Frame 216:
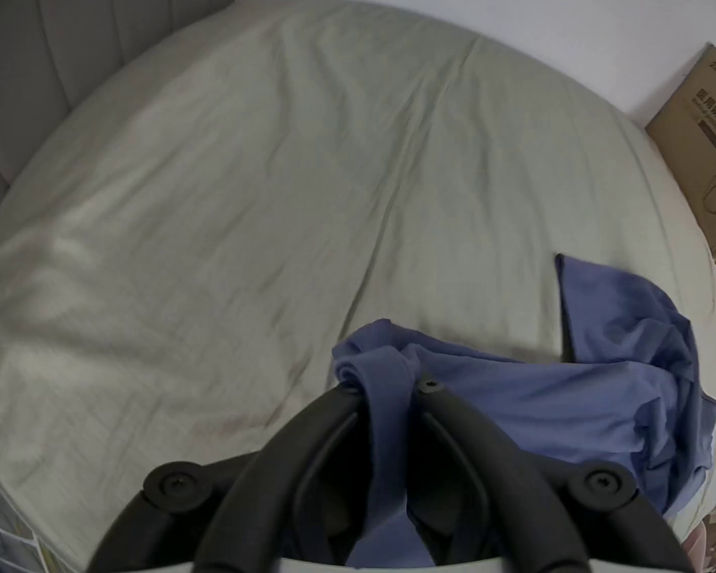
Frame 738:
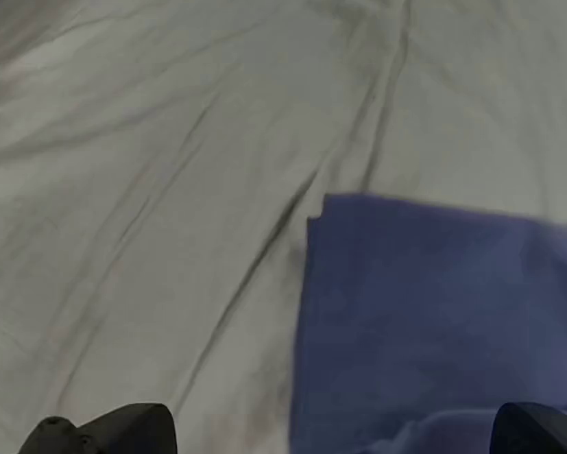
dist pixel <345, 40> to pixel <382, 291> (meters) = 0.19
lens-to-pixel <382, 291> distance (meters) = 0.17
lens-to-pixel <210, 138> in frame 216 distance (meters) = 0.25
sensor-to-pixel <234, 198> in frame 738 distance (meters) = 0.20
